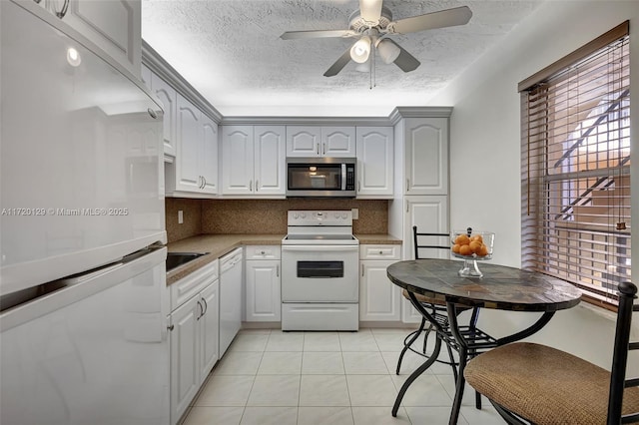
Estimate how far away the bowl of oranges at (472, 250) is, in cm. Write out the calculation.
Edges: (470, 227), (470, 277)
Actual size ~ 27.8 cm
Size in the image = 277 - 227 = 50 px
Focal length ~ 300 px
Depth = focal length * actual size / size in the image = 300 * 27.8 / 50 = 166.8 cm
